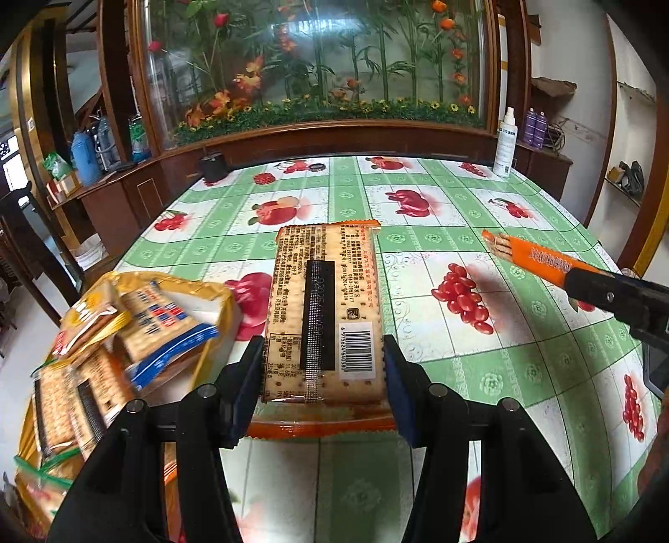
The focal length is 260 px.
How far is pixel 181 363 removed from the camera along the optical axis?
15.3 centimetres

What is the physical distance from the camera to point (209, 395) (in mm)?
68

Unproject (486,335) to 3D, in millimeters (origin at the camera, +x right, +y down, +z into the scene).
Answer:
(144, 54, 187)

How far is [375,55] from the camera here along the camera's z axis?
87.6 cm

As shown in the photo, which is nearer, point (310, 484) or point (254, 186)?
point (310, 484)

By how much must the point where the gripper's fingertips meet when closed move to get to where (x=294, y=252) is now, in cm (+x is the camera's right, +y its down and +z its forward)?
(-1.5, -4.6, 0.9)

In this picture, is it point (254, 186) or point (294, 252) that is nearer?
point (294, 252)

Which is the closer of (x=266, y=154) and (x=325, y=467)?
(x=325, y=467)

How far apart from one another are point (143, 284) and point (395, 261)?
0.27 metres

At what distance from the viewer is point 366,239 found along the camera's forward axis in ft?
0.46

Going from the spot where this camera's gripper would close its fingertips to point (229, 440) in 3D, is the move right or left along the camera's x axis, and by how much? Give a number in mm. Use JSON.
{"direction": "left", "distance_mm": 26}

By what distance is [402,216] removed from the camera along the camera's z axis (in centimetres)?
34.4

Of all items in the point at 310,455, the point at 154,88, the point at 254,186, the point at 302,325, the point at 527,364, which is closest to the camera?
the point at 302,325

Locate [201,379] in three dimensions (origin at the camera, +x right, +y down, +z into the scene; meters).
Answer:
(-0.081, 0.072, 0.150)

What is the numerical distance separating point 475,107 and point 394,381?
1496 mm

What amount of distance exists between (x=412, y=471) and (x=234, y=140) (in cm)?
130.0

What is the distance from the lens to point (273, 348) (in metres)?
0.11

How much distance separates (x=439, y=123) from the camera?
1.04m

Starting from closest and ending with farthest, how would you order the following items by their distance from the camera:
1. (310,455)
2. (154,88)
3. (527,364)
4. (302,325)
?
(302,325)
(310,455)
(527,364)
(154,88)

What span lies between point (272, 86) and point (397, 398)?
1.30m

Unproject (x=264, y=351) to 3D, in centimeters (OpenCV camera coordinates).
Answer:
(-2.5, 3.4, 10.7)

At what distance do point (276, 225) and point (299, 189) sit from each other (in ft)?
0.39

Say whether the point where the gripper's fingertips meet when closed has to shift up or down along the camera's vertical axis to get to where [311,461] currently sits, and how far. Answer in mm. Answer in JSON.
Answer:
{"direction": "down", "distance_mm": 86}

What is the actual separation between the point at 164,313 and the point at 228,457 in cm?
11.4

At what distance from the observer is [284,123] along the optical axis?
107.3 centimetres

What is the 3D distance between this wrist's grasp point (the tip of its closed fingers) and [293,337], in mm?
25

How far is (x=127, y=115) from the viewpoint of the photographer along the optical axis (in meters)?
0.92
